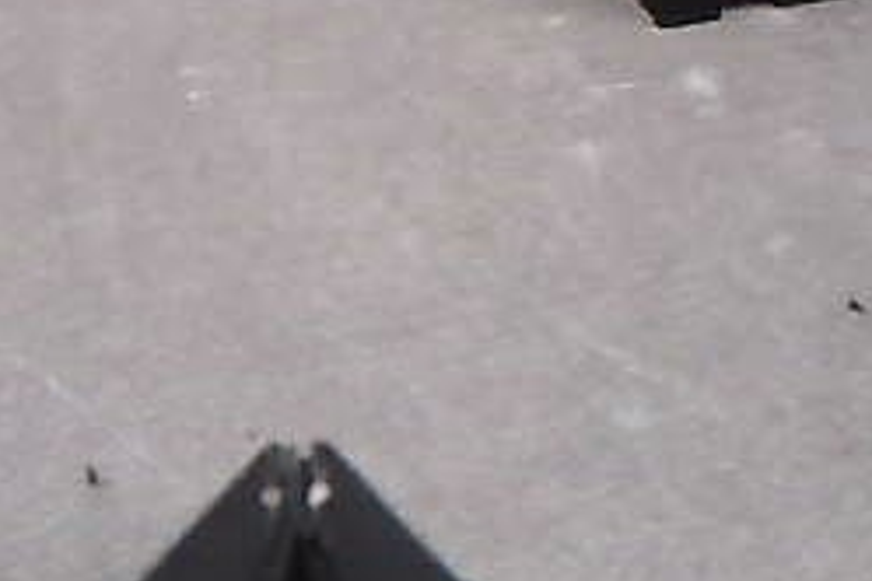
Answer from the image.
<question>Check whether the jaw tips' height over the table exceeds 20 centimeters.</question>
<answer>No</answer>
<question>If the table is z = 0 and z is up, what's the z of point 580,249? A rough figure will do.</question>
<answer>0 centimeters</answer>
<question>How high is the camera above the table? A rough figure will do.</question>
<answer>20 centimeters</answer>
